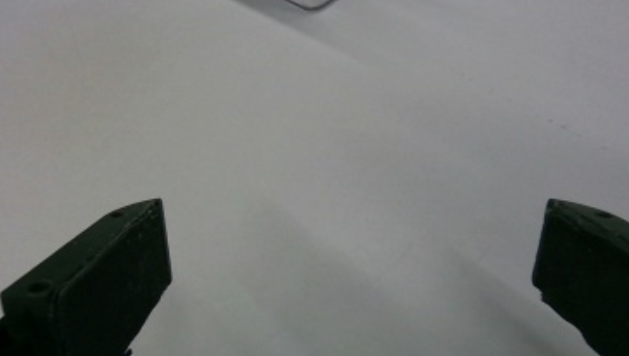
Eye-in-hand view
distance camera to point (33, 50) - 0.219 m
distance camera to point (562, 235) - 0.078 m
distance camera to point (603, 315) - 0.071 m
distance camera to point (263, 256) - 0.131 m
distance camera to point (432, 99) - 0.163 m
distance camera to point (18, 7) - 0.251 m
